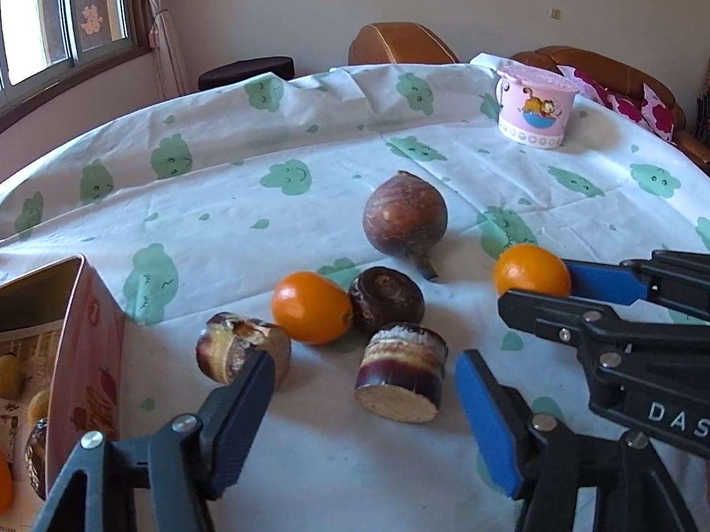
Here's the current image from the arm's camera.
Q1. If the items were listed from top to bottom as they appear in the image, would the orange @ (310,306) come after the pink mug @ (535,98)?
A1. yes

Q2. If the camera were pointing due north, would the orange @ (310,306) be west or east of the pink mug @ (535,98)?
A2. west

Q3. Which way would a fan aimed from the pink mug @ (535,98) at the orange @ (310,306) push the air, right or left as seen by the camera?
A3. left

